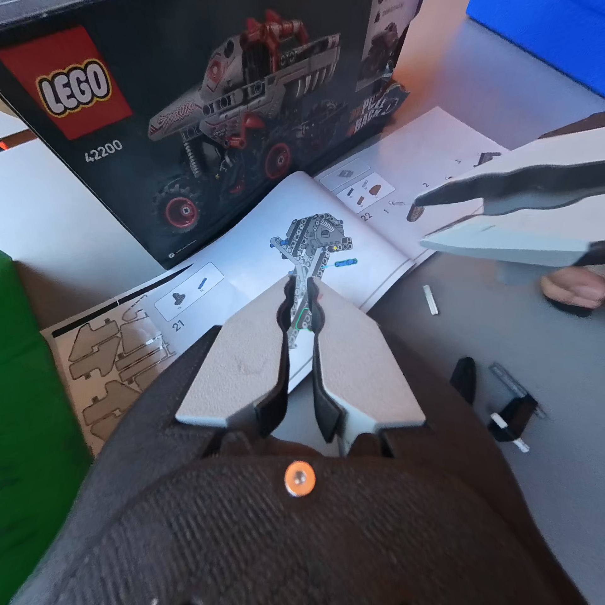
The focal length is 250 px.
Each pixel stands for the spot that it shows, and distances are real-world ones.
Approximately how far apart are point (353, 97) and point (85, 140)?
194 millimetres

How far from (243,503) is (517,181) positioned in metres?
0.186

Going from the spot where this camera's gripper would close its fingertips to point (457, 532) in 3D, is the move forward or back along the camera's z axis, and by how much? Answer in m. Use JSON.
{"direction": "back", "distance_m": 0.109}

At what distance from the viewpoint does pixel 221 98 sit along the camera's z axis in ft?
0.456

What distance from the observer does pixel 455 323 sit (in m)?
0.196

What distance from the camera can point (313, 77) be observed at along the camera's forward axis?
0.169 m

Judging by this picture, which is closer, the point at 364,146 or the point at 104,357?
the point at 104,357

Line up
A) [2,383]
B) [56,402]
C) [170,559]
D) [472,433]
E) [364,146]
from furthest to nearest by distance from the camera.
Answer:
[364,146] > [56,402] > [2,383] > [472,433] > [170,559]

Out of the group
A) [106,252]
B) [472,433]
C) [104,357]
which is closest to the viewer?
[472,433]

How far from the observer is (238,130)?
159 mm

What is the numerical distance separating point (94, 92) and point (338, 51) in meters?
0.149

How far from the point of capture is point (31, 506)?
0.355 ft

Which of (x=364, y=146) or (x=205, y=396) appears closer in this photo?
(x=205, y=396)

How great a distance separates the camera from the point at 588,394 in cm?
17.7

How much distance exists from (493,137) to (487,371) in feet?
0.845

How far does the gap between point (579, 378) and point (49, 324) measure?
1.272 feet

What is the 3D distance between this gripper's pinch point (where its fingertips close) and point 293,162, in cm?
12.1

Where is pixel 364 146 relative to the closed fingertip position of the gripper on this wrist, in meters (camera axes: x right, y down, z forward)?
(0.064, -0.147, 0.111)

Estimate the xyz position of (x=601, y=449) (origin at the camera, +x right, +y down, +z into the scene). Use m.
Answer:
(0.194, 0.095, 0.165)

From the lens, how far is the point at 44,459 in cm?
12.6

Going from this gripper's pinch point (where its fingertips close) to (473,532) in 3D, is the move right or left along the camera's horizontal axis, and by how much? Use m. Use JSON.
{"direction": "right", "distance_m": 0.029}

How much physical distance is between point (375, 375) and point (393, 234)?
174 mm

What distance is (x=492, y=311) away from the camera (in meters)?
0.200

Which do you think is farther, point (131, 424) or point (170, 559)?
point (131, 424)

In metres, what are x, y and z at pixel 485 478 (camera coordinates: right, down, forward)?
(0.039, 0.037, 0.053)

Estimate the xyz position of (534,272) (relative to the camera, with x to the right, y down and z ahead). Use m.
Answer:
(0.128, -0.017, 0.140)

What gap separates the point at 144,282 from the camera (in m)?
0.202
